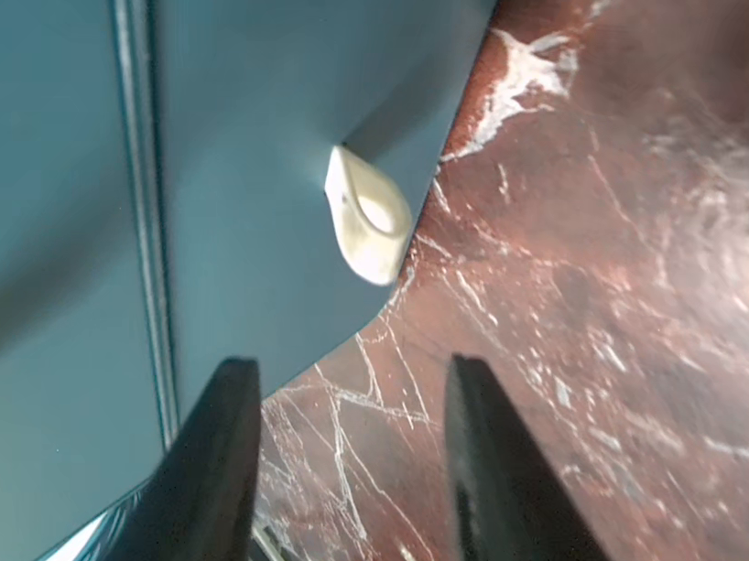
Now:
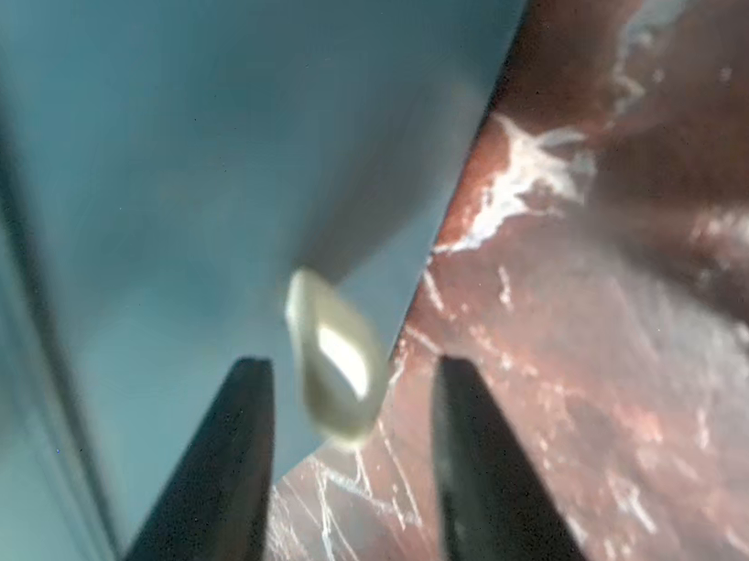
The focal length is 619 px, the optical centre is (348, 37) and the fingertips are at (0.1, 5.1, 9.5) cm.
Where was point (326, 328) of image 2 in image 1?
[361, 193]
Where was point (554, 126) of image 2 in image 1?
[543, 33]
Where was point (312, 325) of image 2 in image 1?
[350, 188]
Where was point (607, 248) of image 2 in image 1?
[585, 131]
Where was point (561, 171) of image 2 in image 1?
[550, 71]
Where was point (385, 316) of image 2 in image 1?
[409, 185]
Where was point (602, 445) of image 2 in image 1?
[582, 305]
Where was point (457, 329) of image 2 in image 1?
[462, 228]
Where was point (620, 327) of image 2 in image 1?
[596, 197]
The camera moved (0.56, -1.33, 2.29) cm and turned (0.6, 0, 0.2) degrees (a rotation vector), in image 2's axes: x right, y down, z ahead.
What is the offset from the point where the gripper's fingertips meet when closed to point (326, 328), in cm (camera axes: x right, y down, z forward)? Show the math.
Match in image 1: (361, 193)
Lens distortion: small
Without the rotation = (361, 193) rotated by (-0.6, 0, -0.2) degrees = (362, 200)
Shift in y = 200 - 328 = -128 px
Pixels from centre = 200 - 37 = 163 px
Depth = (focal length · move down - pixels from centre · move ahead) / shift = (619 · (-1.33) - 163 · 2.29) / (-128) = (-823.27 - 373.27) / (-128) = -1196.54 / (-128) = 9.3 cm
Right of the camera ≈ -0.3 cm
Down from the camera ≈ 4.1 cm
Offset = (right, down, depth) - fingertips = (-0.3, 4.1, 9.3) - (0.1, 5.1, 9.5) = (-0.4, -1.0, -0.2) cm
If I closed now, would that point be between the fingertips? yes
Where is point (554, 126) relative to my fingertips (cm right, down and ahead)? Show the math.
Match in image 1: (543, 33)
Lens distortion: small
Without the rotation = (543, 33) rotated by (-0.6, 0, -0.2) degrees = (543, 39)
Shift in y = 39 - 126 = -87 px
Pixels from centre = 39 - 37 = 2 px
Depth = (focal length · move down - pixels from centre · move ahead) / shift = (619 · (-1.33) - 2 · 2.29) / (-87) = (-823.27 - 4.58) / (-87) = -827.85 / (-87) = 9.5 cm
Right of the camera = (x - centre x) · depth / focal length = (554 - 348) · 9.5 / 619 = 3.2 cm
Down from the camera = (y - centre y) · depth / focal length = (126 - 37) · 9.5 / 619 = 1.4 cm
Offset = (right, down, depth) - fingertips = (3.2, 1.4, 9.5) - (0.1, 5.1, 9.5) = (3.1, -3.7, 0.0) cm
If I closed now, would that point be between the fingertips? no
